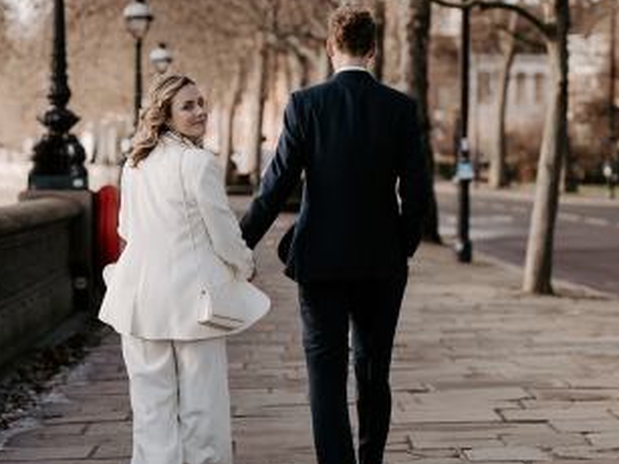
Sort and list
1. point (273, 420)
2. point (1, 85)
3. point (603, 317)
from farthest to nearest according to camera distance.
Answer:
1. point (1, 85)
2. point (603, 317)
3. point (273, 420)

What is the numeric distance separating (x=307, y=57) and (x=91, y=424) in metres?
35.6

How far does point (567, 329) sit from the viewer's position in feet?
47.3

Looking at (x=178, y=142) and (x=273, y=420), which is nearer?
(x=178, y=142)

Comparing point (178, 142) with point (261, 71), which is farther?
point (261, 71)

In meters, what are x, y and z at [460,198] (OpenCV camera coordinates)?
(2.29, -0.50, 25.98)

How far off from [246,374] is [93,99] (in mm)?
64707

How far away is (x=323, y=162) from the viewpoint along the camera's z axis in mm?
6231

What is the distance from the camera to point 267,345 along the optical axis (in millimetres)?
13340

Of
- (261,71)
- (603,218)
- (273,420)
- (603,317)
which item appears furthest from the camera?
(261,71)

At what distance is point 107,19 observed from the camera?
140 ft

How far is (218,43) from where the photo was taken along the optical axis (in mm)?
58237

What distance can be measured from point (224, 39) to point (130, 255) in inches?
2088

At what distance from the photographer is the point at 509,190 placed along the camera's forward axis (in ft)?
235

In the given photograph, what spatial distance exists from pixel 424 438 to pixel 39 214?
6062mm

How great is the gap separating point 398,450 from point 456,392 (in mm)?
2256

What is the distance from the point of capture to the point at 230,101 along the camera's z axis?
74.2 meters

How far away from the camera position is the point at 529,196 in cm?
6266

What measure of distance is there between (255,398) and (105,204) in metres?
6.72

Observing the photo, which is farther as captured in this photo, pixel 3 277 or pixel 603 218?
pixel 603 218

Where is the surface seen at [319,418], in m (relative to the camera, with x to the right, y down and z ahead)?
(0.04, 0.68, 6.25)

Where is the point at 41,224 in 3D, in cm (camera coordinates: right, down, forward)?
(-217, -6, 1382)

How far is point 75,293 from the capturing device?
641 inches
